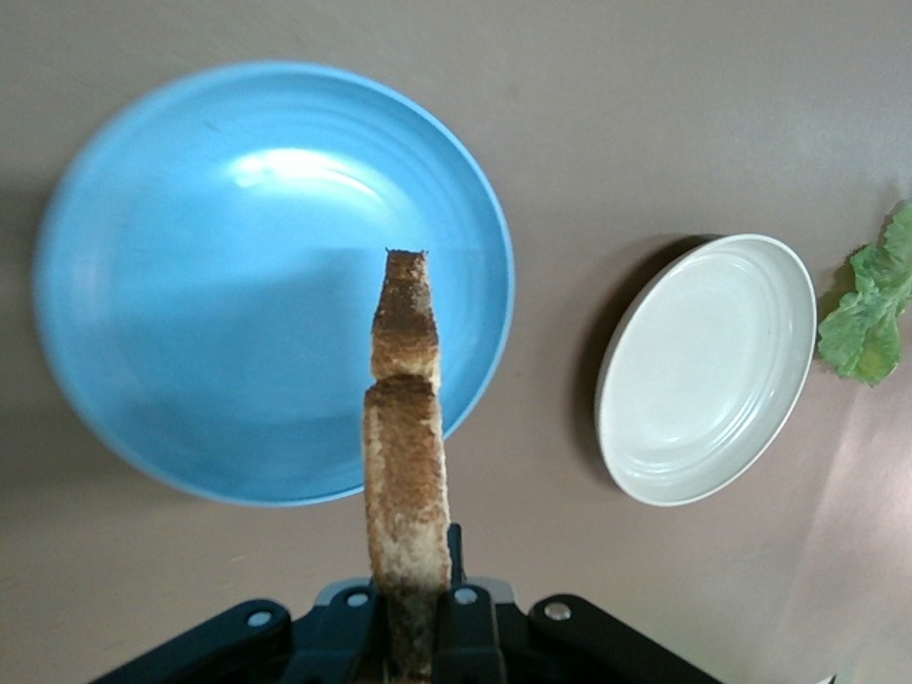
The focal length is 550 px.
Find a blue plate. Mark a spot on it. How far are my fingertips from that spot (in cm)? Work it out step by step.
Where the fingertips would meet: at (425, 556), depth: about 16.4 cm
Blue plate: at (220, 228), depth: about 23.7 cm
Forward = object depth - fingertip depth = 23.7 - 16.4 = 7.3 cm
Right of the fingertips: about -9.3 cm
Down from the fingertips: about -11.4 cm
Distance = sqrt(forward^2 + right^2 + down^2) = sqrt(7.3^2 + (-9.3)^2 + (-11.4)^2) = 16.4 cm
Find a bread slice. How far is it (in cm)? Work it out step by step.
Pixel: (406, 345)
Edges: (374, 319), (433, 319)
Size in pixels = 433 - 374 = 59 px
True size: about 1.6 cm
Depth = focal length * true size / size in pixels = 550 * 1.6 / 59 = 14.9 cm
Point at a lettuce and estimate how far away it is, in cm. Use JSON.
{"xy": [859, 342], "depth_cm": 49.2}
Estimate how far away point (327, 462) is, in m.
0.28
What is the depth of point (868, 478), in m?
0.60
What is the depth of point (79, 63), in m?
0.21
